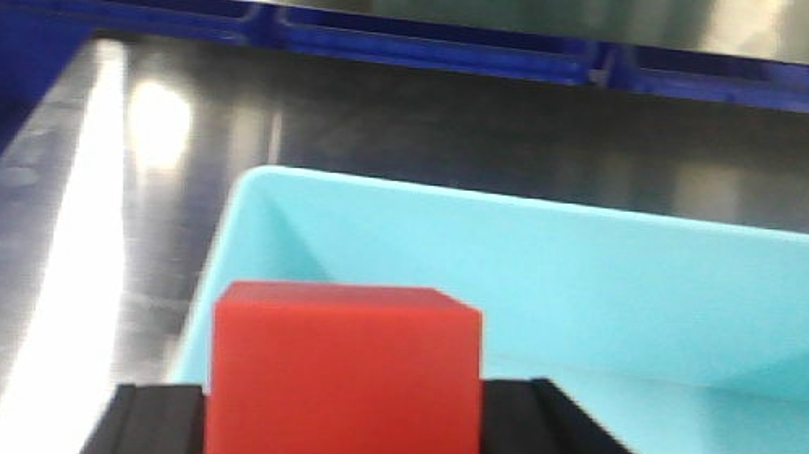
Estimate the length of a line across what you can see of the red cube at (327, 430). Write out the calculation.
Real size ≈ 3.5 cm
Endpoints: (206, 430), (479, 430)
Apparent size = 479 - 206 = 273 px
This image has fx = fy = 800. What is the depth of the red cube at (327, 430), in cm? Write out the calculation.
Depth = focal length × real size / apparent size = 800 × 3.5 / 273 = 10.3 cm
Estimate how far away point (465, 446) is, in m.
0.104
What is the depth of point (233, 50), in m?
0.592
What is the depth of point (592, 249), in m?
0.347
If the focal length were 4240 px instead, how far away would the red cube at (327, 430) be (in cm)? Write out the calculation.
Depth = focal length × real size / apparent size = 4240 × 3.5 / 273 = 54.4 cm
